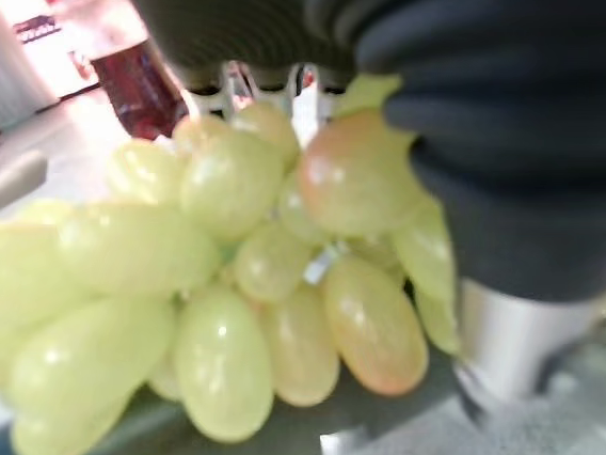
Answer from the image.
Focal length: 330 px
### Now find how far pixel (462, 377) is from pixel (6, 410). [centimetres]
17.1

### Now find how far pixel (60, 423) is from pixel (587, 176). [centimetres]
12.2

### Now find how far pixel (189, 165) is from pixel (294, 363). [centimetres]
6.6

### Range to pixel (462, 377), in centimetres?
7.7

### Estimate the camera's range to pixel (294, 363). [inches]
3.9

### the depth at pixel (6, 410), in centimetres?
13.2

